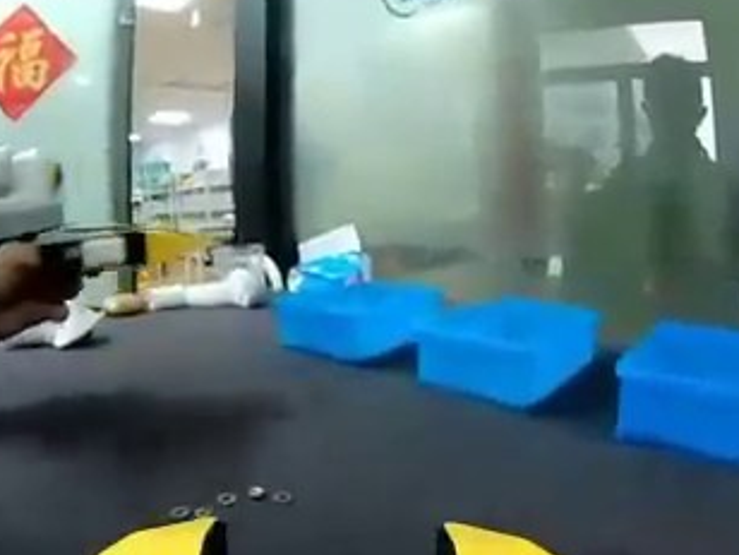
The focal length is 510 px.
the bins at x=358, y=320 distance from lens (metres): 0.475
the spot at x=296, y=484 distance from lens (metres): 0.263
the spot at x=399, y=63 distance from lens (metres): 0.813
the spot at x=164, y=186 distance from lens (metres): 1.674
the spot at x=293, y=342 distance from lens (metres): 0.533
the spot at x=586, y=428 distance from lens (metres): 0.323
